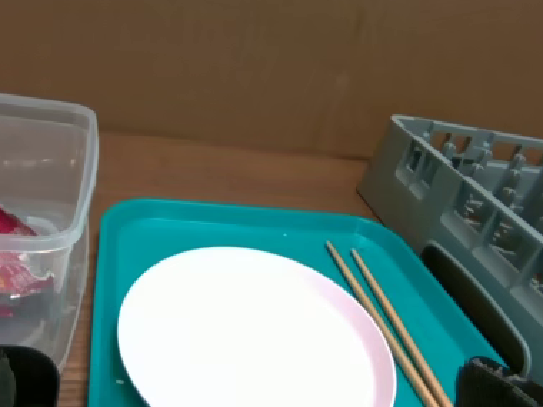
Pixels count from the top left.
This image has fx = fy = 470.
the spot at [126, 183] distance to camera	48 cm.
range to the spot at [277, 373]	31 cm.
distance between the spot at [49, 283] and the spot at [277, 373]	16 cm.
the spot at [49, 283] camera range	23 cm.
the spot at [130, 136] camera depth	58 cm.
